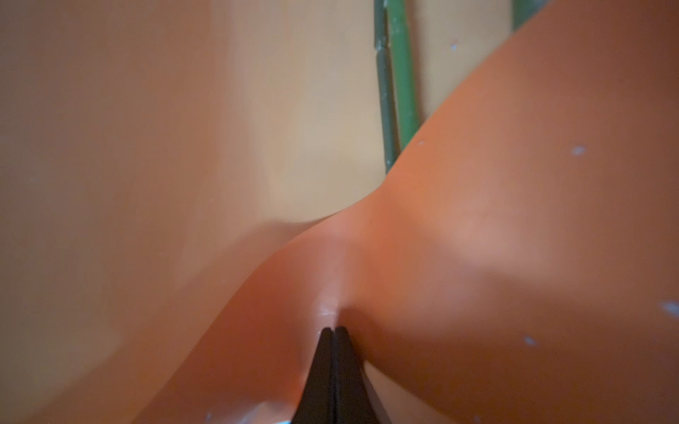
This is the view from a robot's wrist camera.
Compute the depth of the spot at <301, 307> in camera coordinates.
0.099 meters.
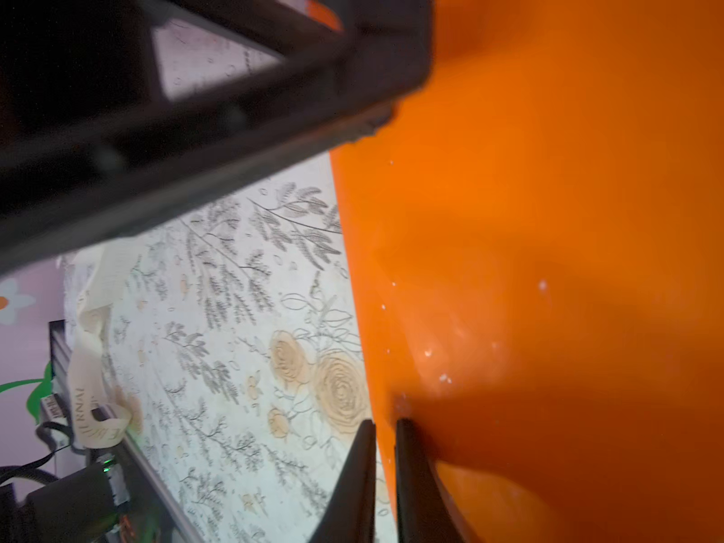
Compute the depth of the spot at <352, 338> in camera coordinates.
0.144 meters.
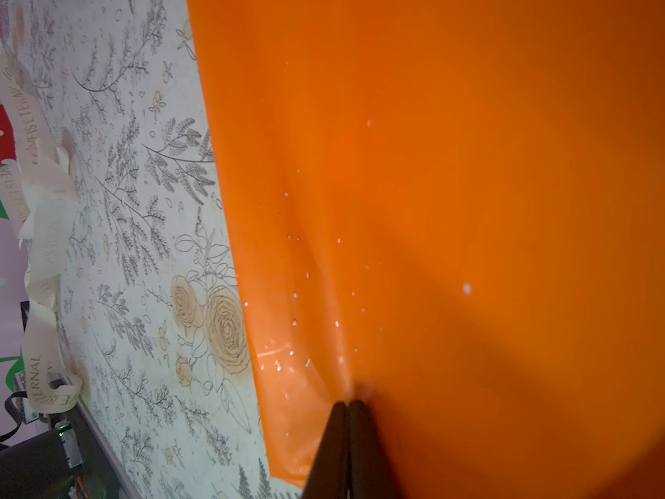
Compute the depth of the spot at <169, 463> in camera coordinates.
0.206 meters.
